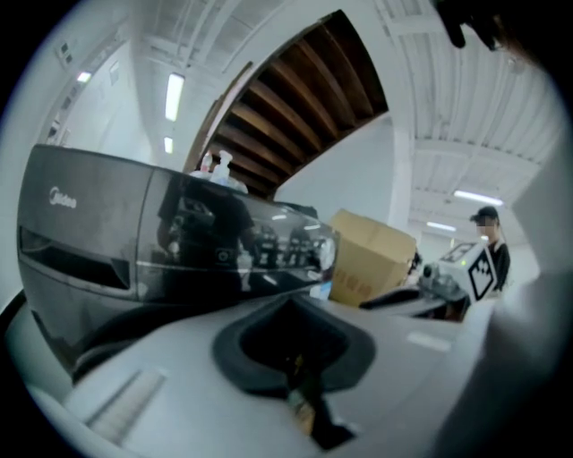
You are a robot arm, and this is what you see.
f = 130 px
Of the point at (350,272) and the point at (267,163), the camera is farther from the point at (267,163).
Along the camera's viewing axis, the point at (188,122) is 1.79 metres out.
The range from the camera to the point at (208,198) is 0.12 metres.
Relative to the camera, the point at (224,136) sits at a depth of 1.18 metres.
